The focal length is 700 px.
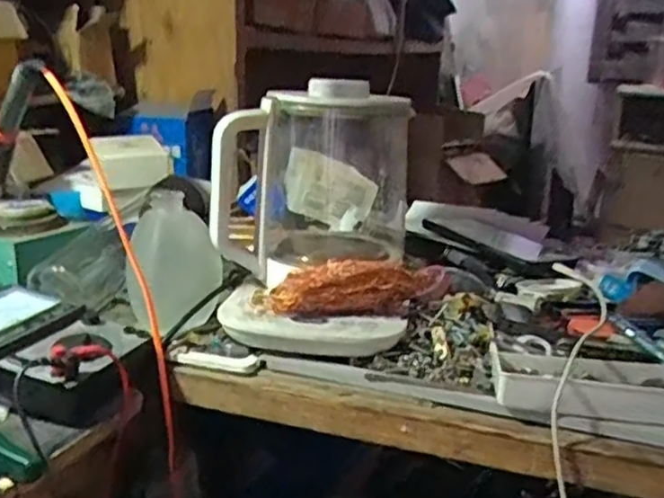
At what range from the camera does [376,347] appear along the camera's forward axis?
0.59 meters

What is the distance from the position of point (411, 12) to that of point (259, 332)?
4.482 feet

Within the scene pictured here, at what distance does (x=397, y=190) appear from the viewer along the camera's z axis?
736mm

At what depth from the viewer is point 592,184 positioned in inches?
100.17

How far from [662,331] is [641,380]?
0.228 feet

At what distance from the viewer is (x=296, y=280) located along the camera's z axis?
24.10 inches

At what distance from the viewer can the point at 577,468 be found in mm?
495

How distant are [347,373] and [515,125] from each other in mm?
1736

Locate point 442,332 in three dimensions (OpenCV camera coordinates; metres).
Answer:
(0.096, 0.072, 0.606)

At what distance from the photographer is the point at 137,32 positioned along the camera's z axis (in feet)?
3.72

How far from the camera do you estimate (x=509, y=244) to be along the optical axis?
0.78 m

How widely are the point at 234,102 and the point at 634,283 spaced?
70.6cm

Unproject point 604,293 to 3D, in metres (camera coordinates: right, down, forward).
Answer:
(0.251, 0.041, 0.647)

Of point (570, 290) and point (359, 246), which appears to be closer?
point (570, 290)

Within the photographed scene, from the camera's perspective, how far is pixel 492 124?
2.22 m

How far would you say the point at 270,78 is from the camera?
121.7 centimetres

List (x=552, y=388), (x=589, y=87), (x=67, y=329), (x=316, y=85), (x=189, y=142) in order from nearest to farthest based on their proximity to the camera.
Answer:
1. (x=552, y=388)
2. (x=67, y=329)
3. (x=316, y=85)
4. (x=189, y=142)
5. (x=589, y=87)

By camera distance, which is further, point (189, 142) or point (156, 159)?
point (189, 142)

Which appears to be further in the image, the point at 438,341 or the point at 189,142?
the point at 189,142

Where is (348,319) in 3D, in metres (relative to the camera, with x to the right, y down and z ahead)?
(0.014, 0.061, 0.607)

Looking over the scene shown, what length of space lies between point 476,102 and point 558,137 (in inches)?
20.98

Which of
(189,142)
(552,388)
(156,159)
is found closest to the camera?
(552,388)

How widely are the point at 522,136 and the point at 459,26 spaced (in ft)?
2.32
